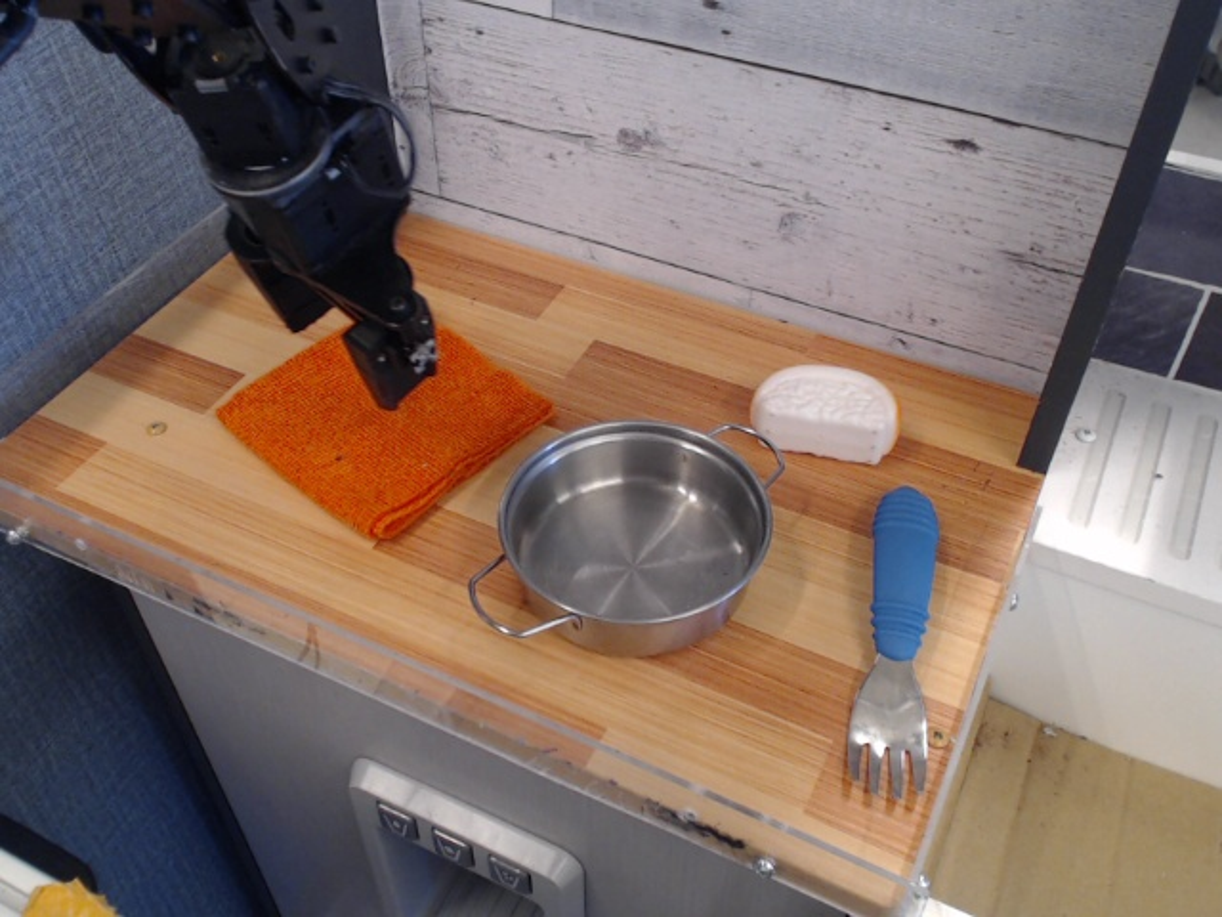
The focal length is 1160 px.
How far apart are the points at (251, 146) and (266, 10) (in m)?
0.050
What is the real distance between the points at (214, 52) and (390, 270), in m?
0.086
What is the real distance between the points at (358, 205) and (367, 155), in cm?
1.8
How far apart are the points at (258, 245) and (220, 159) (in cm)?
7.5
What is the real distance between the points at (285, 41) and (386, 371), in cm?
12.0
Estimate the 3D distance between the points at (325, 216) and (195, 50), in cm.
6.4
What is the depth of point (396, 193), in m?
0.389
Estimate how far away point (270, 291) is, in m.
0.430
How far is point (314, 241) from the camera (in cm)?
37.2
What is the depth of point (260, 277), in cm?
42.2
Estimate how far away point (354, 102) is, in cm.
35.9
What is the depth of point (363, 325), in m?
0.390
